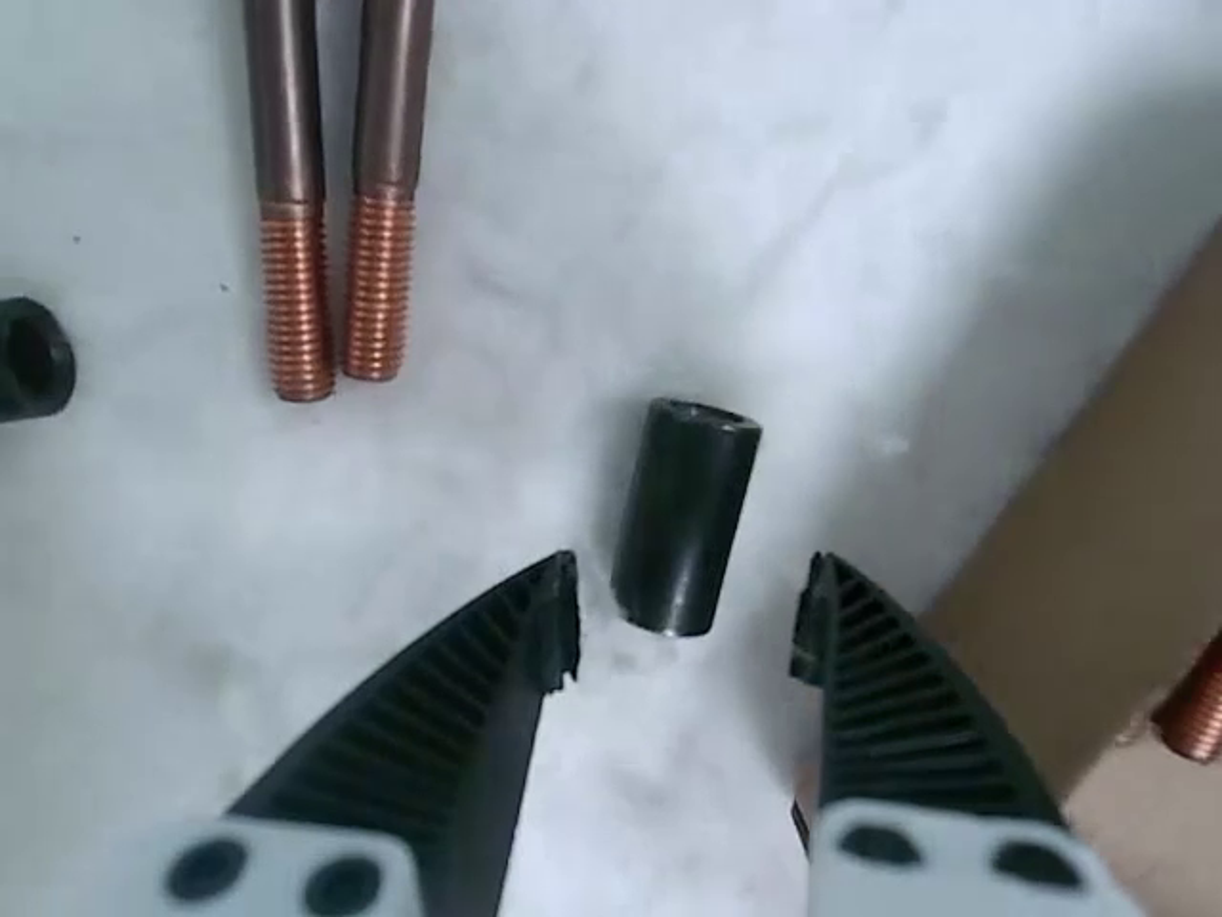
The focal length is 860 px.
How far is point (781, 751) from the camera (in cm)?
16.2
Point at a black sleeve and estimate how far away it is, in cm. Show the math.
Position in the image: (686, 514)
Endpoints: (627, 505), (735, 532)
Size in the image = √((735 − 627)² + (532 − 505)²) = 111 px
True size ≈ 1.8 cm
Depth = focal length × true size ÷ size in the image = 860 × 1.8 ÷ 111 = 13.9 cm
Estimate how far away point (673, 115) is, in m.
0.138
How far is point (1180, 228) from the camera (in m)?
0.144
